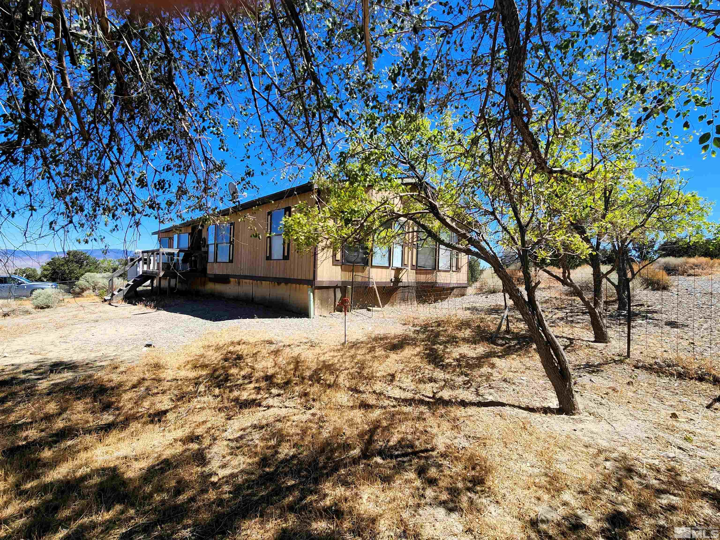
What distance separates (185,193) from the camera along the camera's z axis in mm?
5117

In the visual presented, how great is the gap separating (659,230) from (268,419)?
10.5 meters

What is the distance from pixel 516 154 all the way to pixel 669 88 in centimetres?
159

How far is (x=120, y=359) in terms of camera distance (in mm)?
6488

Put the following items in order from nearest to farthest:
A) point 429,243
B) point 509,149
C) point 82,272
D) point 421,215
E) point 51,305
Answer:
point 509,149 < point 421,215 < point 429,243 < point 51,305 < point 82,272

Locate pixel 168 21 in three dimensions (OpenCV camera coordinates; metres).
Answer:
(-2.52, -3.28, 4.17)

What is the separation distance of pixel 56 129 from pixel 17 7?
1296 mm

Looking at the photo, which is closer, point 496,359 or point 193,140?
point 193,140

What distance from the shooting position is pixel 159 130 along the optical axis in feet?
16.0

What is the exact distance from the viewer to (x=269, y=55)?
3777 millimetres

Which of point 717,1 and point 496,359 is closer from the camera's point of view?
point 717,1

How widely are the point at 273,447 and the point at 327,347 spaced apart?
3.90m

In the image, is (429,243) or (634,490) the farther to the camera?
(429,243)

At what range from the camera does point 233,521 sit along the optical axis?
2.41 meters

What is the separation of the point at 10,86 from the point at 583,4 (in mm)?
5959

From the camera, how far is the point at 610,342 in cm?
760

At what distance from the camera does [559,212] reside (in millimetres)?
5113

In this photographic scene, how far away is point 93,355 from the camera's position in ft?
22.4

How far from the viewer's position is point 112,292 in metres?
16.3

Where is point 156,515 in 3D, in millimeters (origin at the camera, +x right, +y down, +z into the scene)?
(-1579, 1904, 2453)

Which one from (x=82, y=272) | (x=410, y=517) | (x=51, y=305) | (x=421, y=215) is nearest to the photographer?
(x=410, y=517)

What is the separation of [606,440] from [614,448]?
0.18 metres

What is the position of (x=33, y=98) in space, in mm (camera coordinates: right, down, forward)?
(-3883, -2041, 3764)
